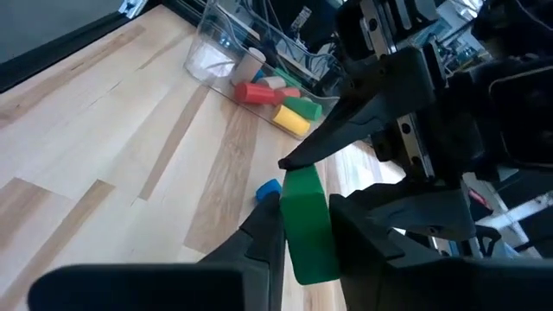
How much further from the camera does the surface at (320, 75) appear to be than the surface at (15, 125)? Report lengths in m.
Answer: Around 0.366 meters.
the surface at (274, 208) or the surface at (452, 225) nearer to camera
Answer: The surface at (274, 208).
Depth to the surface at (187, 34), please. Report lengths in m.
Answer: Around 0.481 meters.
